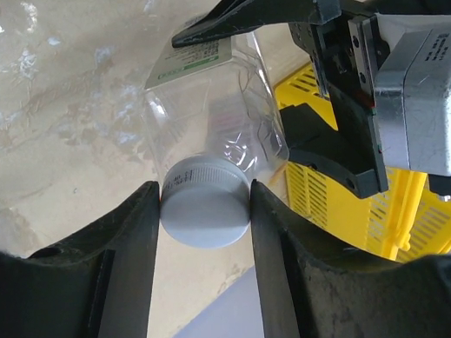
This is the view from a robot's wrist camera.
> Picture-wise, is the bottle up or down from the white cap near (205, 189)?
up
> Does a forward move of 1in take the gripper's fingertips past the bottle?
no
